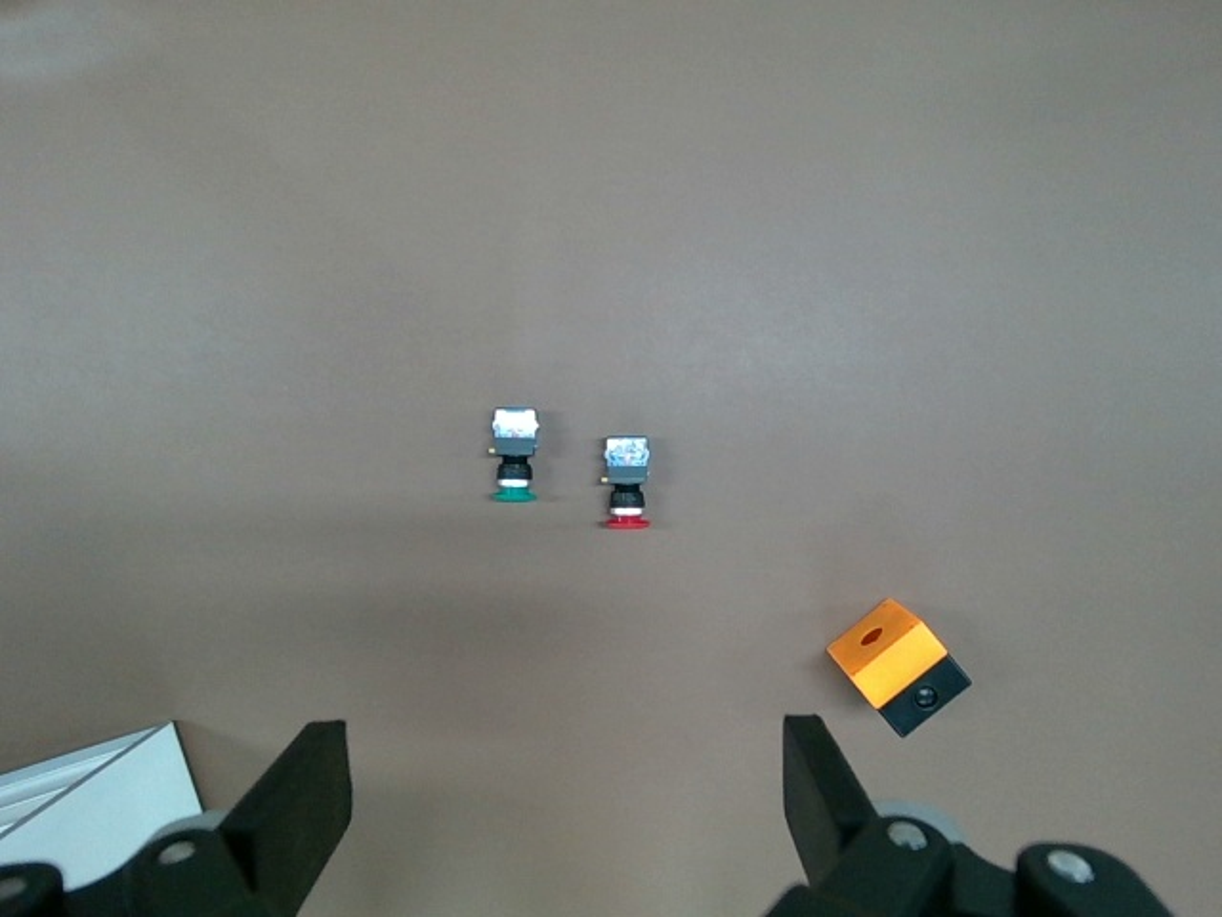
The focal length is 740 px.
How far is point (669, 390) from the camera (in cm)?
63.1
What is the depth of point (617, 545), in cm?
64.4
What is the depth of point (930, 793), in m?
0.659
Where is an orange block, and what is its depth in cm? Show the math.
Pixel: (888, 648)
Endpoints: (852, 679), (923, 621)
Size in pixels = √((923 - 852)² + (679 - 621)²) = 92 px
True size ≈ 7.1 cm
Depth = focal length × true size / size in pixels = 740 × 7.1 / 92 = 57.1 cm
